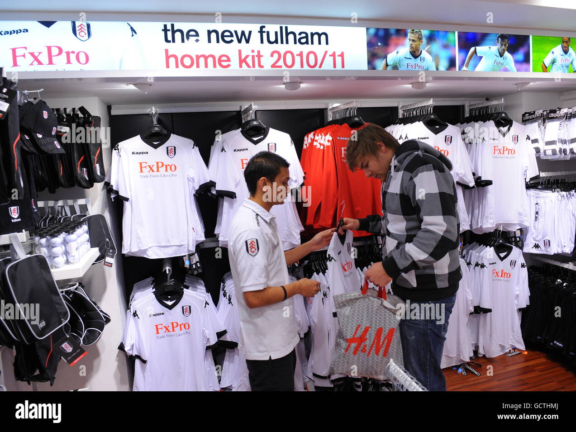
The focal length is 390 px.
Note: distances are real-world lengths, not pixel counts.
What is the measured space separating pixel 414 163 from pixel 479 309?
8.05 feet

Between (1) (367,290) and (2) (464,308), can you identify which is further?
(2) (464,308)

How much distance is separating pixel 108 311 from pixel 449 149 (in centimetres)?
323

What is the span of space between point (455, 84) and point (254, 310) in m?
2.61

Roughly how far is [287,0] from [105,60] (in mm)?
1353

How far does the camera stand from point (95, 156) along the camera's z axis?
2668 mm

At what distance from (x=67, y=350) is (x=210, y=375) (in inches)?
45.7

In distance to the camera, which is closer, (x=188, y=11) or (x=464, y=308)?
(x=188, y=11)

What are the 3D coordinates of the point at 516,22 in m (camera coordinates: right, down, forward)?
(2.03, -1.71, 3.46)

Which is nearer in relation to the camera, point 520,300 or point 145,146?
point 145,146

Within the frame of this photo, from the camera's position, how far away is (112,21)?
108 inches

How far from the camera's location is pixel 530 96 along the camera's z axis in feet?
13.0

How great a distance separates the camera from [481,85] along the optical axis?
3.41 metres

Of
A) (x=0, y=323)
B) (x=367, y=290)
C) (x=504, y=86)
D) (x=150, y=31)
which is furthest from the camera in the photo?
(x=504, y=86)

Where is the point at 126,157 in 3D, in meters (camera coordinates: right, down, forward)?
(-1.25, -0.45, 3.00)

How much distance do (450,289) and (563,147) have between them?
256 centimetres

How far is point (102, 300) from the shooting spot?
10.0 feet

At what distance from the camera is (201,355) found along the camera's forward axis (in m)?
3.08

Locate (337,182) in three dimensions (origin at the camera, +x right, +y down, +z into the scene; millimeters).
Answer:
(417, -285, 3263)

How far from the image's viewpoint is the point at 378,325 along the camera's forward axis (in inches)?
83.0

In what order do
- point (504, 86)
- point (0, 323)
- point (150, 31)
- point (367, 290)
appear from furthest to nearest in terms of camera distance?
point (504, 86) → point (150, 31) → point (367, 290) → point (0, 323)

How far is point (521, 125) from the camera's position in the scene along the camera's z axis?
3.76 m

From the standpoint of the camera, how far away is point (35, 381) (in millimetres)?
2195
